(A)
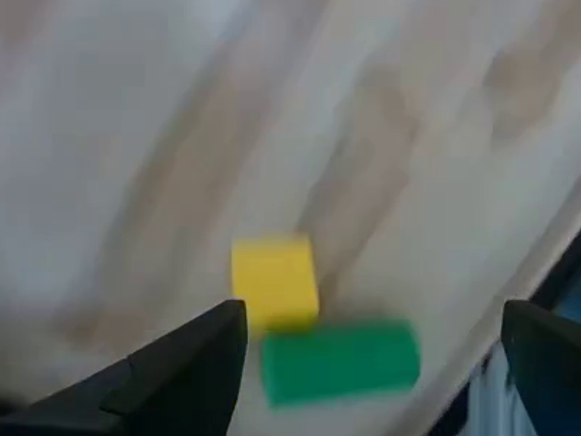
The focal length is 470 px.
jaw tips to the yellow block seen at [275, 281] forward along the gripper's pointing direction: 0.06 m
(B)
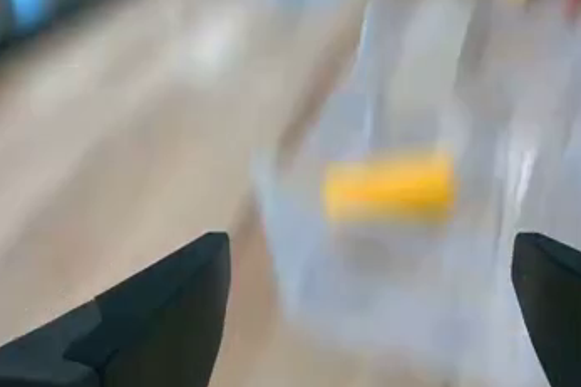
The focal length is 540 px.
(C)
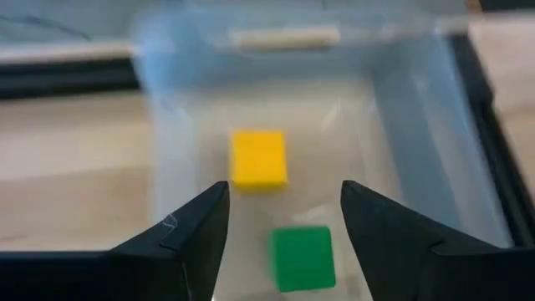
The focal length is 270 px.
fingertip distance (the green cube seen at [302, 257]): 0.06 m
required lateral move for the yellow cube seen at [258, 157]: Left
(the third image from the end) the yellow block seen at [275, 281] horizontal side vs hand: Left
